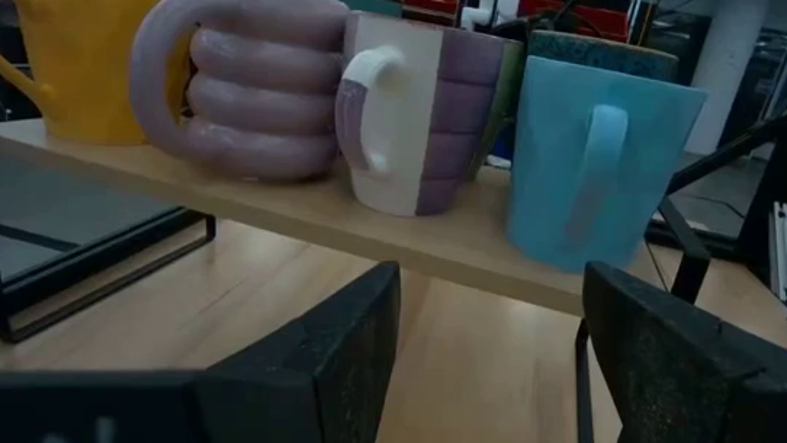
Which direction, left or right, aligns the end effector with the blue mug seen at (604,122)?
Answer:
Right.
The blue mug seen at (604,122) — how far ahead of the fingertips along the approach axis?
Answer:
9.0 centimetres.
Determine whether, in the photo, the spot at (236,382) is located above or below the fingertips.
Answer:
Below.
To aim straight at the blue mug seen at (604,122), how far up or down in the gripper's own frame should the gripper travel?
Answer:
Up 2.2 centimetres.
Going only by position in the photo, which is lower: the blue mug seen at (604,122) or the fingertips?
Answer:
The fingertips.
